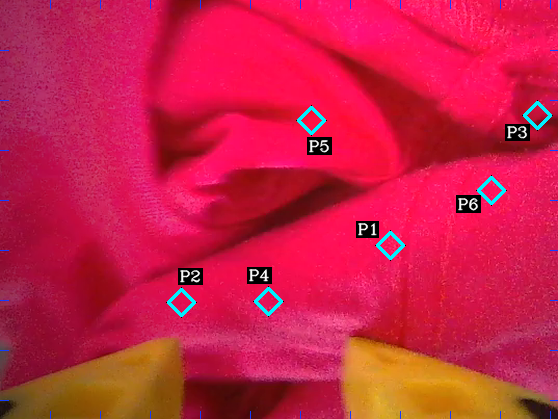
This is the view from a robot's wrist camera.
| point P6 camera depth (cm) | 7 |
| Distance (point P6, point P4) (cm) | 5 |
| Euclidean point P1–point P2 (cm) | 6 |
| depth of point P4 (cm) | 9 |
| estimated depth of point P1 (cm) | 8 |
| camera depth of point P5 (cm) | 9 |
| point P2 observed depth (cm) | 11 |
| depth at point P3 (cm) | 8 |
